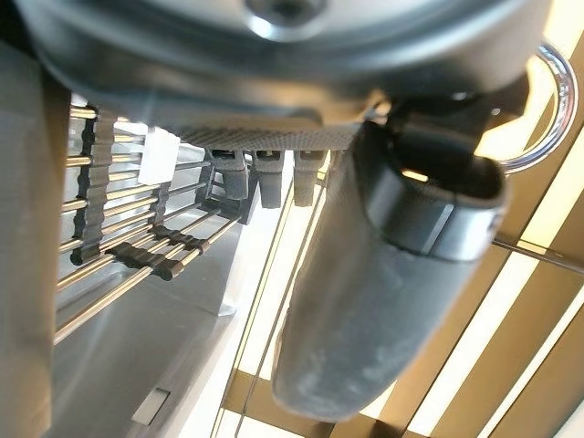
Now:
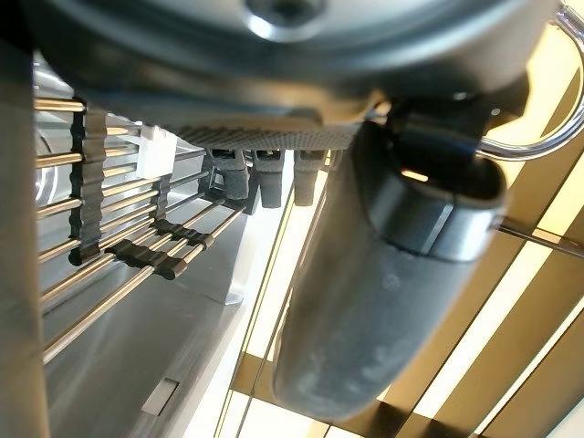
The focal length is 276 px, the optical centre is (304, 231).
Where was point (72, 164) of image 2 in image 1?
[81, 167]
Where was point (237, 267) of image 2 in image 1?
[231, 278]
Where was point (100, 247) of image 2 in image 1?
[101, 249]
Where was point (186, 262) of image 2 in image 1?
[183, 264]
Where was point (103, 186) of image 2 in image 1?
[107, 190]
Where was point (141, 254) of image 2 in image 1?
[140, 255]
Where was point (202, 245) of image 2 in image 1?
[198, 250]
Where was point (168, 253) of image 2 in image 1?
[166, 255]
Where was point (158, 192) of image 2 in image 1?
[157, 199]
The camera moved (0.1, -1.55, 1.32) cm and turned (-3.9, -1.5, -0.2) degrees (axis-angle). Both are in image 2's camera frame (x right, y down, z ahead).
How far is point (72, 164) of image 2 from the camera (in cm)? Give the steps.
Match in image 1: (81, 167)
Lens distortion: small
Without the rotation = (81, 167) rotated by (3.9, 1.5, 0.2) degrees = (89, 148)
Shift in x = 89 - 72 = 17 px
Pixels from centre = 89 - 304 = -215 px
Depth = (focal length · move right - pixels from centre · move ahead) / shift = (276 · 0.1 - (-215) · 1.32) / 17 = (27.6 - (-283.8)) / 17 = 311.4 / 17 = 18.3 cm
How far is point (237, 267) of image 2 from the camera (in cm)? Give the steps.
Match in image 1: (231, 278)
Lens distortion: small
Without the rotation = (231, 278) rotated by (3.9, 1.5, 0.2) degrees = (239, 258)
Shift in y = 258 - 267 = -9 px, too small to triangulate
Estimated depth ≈ 48.6 cm
